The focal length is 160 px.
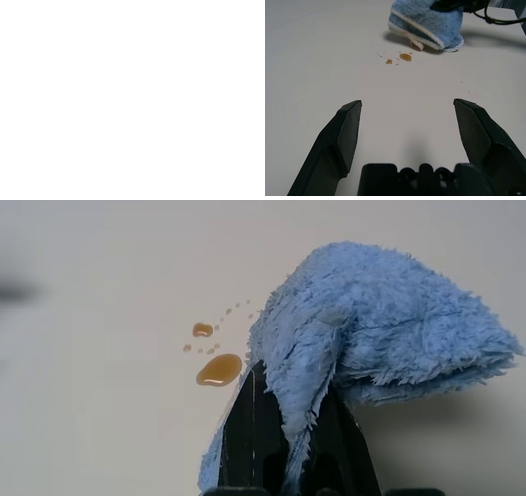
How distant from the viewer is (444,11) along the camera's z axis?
318 mm

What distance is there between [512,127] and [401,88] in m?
0.167

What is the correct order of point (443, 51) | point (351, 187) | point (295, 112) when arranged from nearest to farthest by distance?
point (351, 187)
point (295, 112)
point (443, 51)

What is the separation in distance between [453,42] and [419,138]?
26.0cm

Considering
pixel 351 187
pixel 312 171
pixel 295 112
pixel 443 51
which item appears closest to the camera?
pixel 312 171

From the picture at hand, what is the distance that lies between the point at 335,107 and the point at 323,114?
0.065 feet

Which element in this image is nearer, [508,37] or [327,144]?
[327,144]

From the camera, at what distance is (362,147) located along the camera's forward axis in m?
0.183

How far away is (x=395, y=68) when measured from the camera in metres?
0.304

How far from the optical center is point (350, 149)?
9.8cm

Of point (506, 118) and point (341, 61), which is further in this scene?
point (341, 61)

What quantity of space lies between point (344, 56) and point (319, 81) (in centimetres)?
8.6

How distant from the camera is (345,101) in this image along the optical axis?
0.760ft

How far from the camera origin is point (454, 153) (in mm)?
184

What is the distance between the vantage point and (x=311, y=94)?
235mm

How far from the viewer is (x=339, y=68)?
0.289 meters

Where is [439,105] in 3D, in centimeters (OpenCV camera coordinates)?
(6.5, 1.0, 24.0)

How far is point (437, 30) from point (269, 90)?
1.020 ft

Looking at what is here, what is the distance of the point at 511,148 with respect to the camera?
72 mm

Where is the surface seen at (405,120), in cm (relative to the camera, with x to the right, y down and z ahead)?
(1.3, 3.0, 21.5)

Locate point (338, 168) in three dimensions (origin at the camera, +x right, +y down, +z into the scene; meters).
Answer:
(-0.031, 0.038, 0.087)

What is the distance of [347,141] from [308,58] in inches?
10.62
